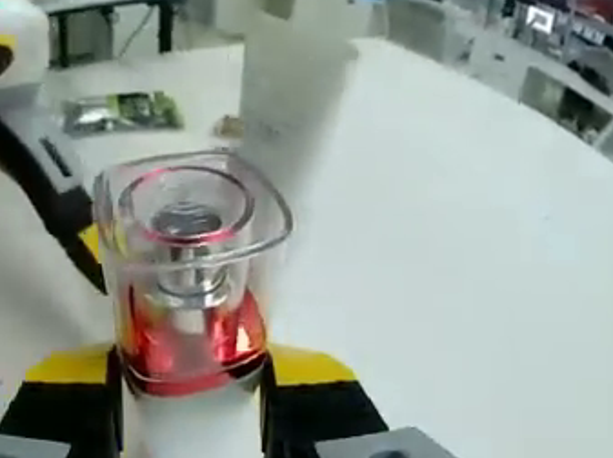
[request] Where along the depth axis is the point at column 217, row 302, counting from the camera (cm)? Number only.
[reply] 8.2
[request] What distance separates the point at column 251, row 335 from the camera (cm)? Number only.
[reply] 9.3
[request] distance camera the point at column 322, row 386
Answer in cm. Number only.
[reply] 9.0
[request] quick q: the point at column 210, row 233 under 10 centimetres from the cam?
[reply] Yes.
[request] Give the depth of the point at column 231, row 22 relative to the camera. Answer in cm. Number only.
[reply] 331.6
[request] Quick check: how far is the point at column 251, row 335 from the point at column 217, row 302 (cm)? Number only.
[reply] 1.6
